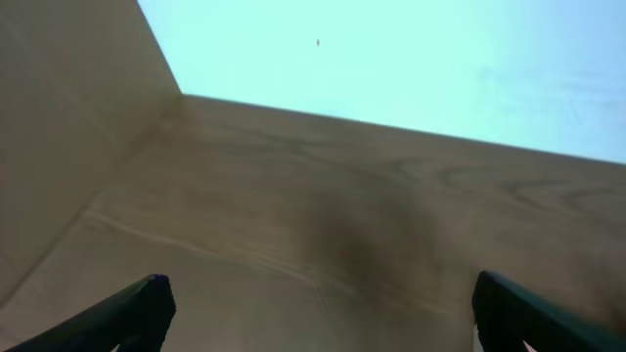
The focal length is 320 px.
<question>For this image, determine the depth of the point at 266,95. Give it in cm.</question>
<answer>about 68.2 cm</answer>
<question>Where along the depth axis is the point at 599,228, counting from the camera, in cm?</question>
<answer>about 49.2 cm</answer>
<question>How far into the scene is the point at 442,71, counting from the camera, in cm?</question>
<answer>about 52.7 cm</answer>
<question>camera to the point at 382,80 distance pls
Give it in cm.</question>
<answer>about 57.4 cm</answer>
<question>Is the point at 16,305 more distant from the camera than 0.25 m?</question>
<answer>yes</answer>
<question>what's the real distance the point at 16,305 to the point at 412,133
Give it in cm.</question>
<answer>about 71.7 cm</answer>
